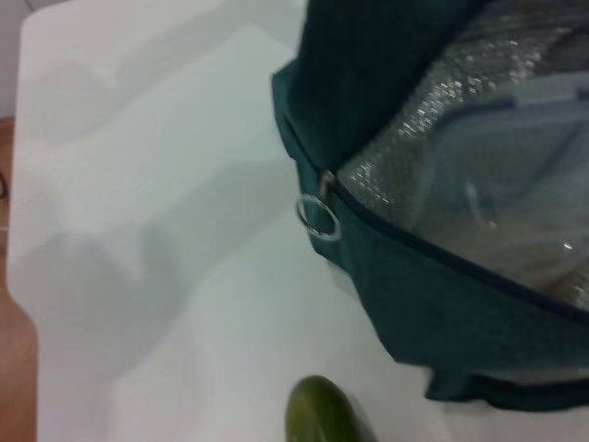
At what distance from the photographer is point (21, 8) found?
1334mm

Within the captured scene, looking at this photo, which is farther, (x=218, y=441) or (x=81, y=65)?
(x=81, y=65)

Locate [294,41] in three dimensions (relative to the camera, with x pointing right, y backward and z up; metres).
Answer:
(0.000, -0.562, 0.170)

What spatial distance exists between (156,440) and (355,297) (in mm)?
145

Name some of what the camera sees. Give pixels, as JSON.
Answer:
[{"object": "lunch box", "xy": [531, 176]}]

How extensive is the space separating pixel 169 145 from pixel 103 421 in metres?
0.231

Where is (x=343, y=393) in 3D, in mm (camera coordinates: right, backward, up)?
(27, -318, -93)

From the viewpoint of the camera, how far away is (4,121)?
166.6cm

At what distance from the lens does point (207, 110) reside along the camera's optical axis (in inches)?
20.39

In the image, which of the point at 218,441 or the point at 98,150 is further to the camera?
the point at 98,150

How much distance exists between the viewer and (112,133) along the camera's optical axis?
1.692 ft

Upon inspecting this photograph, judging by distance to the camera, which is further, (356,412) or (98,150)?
(98,150)

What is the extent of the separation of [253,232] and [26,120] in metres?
0.260

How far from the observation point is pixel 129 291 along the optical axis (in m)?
0.410

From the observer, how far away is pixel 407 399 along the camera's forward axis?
330 mm

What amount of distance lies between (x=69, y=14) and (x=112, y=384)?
43.9 cm

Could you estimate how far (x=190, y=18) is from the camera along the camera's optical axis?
1.991 ft

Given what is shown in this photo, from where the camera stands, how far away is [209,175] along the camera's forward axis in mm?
469
